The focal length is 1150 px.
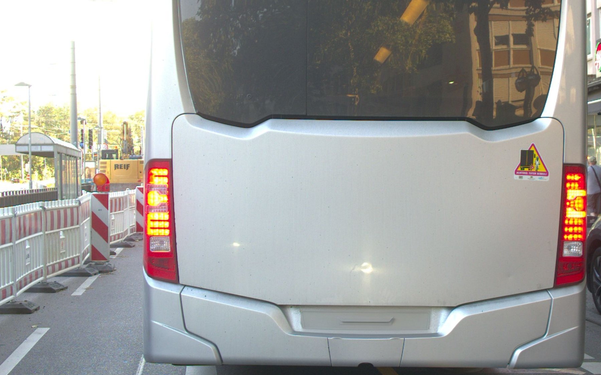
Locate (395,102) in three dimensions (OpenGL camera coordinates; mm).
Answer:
(521, 463, -6245)

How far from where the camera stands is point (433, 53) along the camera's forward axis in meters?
6.23

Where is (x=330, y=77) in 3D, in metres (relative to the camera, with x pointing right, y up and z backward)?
(0.17, 0.60, -6.28)

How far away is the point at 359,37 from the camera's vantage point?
6.23m

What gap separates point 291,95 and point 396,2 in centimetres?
77

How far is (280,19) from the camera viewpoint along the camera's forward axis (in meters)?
6.27

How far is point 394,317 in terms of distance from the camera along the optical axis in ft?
20.4

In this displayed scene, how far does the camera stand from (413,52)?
20.5 ft

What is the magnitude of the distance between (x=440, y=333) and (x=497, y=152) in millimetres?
1038

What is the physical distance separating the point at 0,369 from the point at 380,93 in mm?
4108

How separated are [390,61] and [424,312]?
1.38m

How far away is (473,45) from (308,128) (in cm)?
101

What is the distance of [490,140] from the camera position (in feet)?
20.6

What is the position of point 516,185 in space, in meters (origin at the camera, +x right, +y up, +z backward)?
(1.18, 0.01, -6.28)

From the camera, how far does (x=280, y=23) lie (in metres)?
6.28

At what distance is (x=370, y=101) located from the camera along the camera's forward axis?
622cm

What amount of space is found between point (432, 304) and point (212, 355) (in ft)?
4.02

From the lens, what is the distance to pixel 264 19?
629cm
